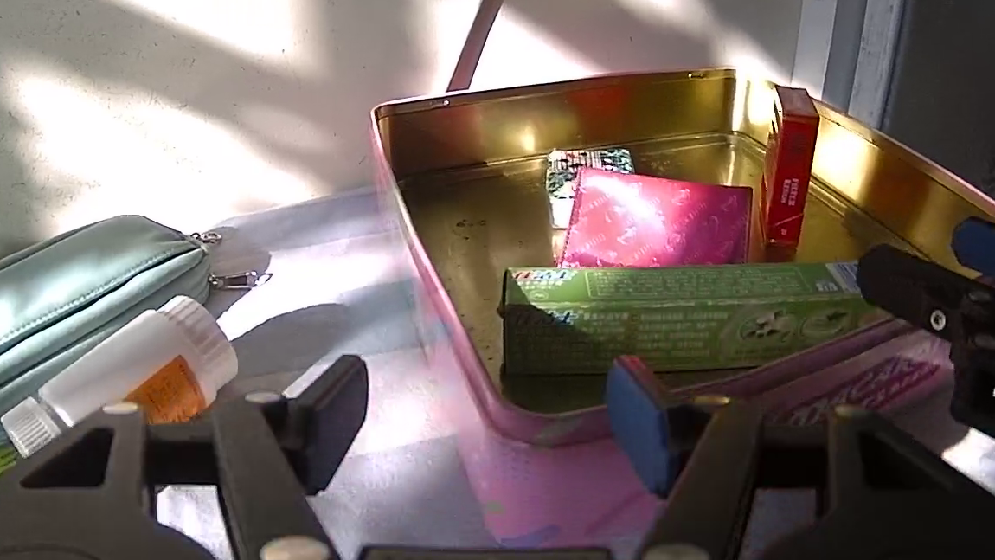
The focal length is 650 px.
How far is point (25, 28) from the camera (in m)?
0.328
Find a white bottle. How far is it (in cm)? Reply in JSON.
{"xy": [128, 376], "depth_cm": 22.4}
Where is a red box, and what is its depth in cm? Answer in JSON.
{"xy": [791, 177], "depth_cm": 35.5}
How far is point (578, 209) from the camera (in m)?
0.344
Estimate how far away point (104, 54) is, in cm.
36.0
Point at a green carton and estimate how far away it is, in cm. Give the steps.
Location: (683, 315)
Edge pixels: (686, 266), (688, 370)
Apparent span = sqrt((688 - 686)**2 + (370 - 266)**2) = 104 px
True span ~ 4.7 cm
Depth = focal length * true span / apparent span = 650 * 4.7 / 104 = 29.4 cm
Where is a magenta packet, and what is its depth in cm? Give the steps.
Location: (657, 221)
Edge pixels: (571, 218), (750, 227)
Apparent span = sqrt((750 - 571)**2 + (227 - 218)**2) = 179 px
True span ~ 9.7 cm
Depth = focal length * true span / apparent span = 650 * 9.7 / 179 = 35.2 cm
